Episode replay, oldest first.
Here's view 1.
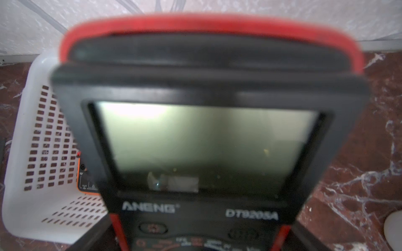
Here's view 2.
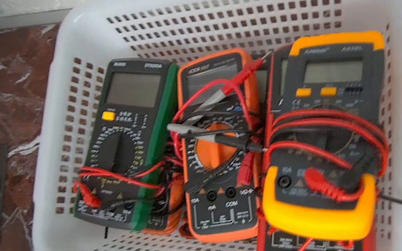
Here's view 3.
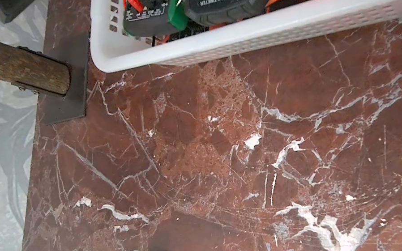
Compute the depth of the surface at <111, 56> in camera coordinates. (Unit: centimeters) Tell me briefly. 35.9 centimetres.
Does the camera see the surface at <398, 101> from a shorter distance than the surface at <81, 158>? Yes.
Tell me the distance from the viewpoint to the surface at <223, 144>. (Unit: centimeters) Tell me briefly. It's 35.8 centimetres away.
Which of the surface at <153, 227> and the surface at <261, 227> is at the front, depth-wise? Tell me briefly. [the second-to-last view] The surface at <261, 227> is in front.
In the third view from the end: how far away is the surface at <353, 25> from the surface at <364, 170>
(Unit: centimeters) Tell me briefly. Roughly 25.5 centimetres in a straight line.
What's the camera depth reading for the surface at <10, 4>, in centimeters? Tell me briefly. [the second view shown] About 59.6 centimetres from the camera.
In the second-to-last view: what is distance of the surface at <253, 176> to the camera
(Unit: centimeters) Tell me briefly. 26.2 centimetres or so.
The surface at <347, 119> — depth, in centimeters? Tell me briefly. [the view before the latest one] It's about 16.9 centimetres away.
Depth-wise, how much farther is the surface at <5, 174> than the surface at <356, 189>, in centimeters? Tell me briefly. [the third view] The gap is 47.7 centimetres.
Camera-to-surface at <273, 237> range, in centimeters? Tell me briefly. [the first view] Depth: 6.2 centimetres.
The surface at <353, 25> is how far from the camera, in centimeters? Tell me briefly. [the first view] The surface at <353, 25> sits about 27.2 centimetres away.
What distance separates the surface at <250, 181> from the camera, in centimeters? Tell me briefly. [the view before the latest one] Somewhere near 26.0 centimetres.
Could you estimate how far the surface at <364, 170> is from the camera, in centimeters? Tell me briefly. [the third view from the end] Depth: 24.7 centimetres.
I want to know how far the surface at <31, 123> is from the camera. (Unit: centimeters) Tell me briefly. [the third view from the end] Roughly 22.5 centimetres from the viewpoint.
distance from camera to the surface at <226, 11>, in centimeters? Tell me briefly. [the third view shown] Estimated at 24.0 centimetres.
